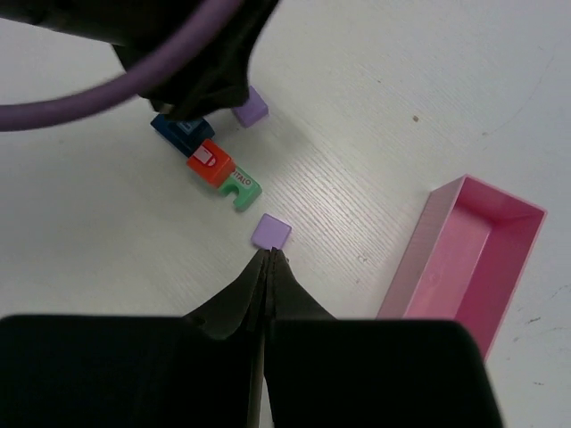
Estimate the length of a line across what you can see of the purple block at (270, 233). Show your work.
Physical span ~ 3.0 cm
Opposite edges: (256, 227), (285, 241)
Span in the image = sqrt((285 - 256)**2 + (241 - 227)**2) = 32 px
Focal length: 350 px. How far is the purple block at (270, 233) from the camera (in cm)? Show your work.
Depth = focal length * physical span / span in the image = 350 * 3.0 / 32 = 32.8 cm
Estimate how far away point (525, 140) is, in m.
0.36
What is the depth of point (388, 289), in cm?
34.9
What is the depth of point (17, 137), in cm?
37.0
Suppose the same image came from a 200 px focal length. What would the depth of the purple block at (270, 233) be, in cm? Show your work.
Depth = focal length * physical span / span in the image = 200 * 3.0 / 32 = 18.8 cm
